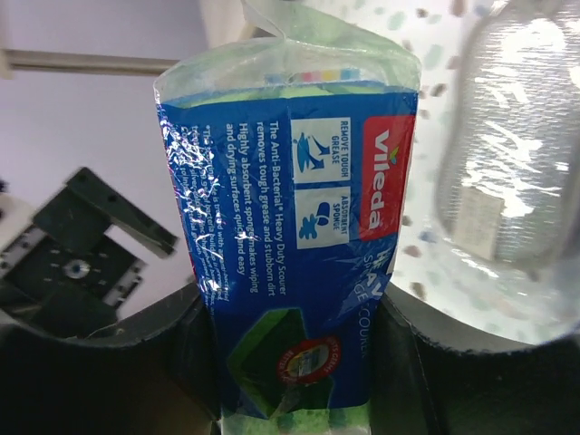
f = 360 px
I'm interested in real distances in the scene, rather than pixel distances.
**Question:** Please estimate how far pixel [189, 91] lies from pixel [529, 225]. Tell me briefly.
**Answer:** Approximately 19.1 centimetres.

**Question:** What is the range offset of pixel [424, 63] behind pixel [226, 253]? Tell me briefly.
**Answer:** It's 21.5 centimetres deeper.

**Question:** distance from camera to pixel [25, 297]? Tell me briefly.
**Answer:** 26.8 centimetres or so.

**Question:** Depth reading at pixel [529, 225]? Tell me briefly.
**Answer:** Roughly 19.2 centimetres from the viewpoint.

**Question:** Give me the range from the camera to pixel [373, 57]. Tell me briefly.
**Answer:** 7.8 centimetres, roughly.

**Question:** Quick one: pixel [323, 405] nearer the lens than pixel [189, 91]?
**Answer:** no

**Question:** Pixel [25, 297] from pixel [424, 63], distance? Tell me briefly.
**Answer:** About 37.0 centimetres apart.

